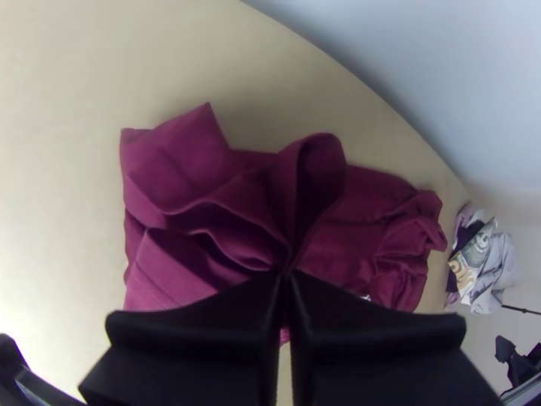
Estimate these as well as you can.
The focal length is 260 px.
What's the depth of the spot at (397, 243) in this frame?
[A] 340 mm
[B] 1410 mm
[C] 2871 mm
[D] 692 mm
[A]

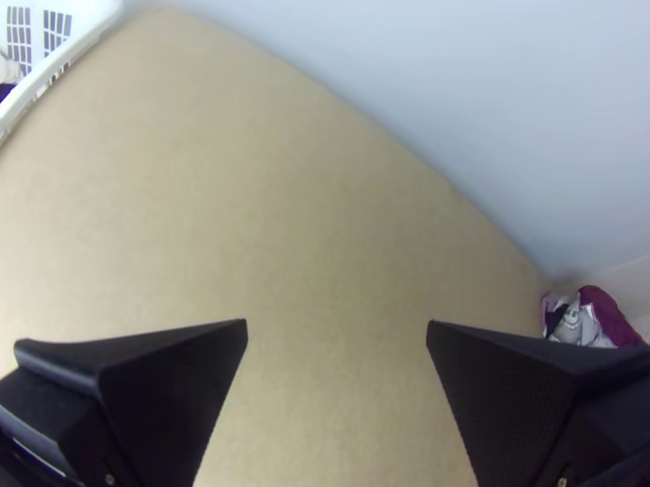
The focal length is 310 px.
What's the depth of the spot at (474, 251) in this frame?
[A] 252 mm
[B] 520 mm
[B]

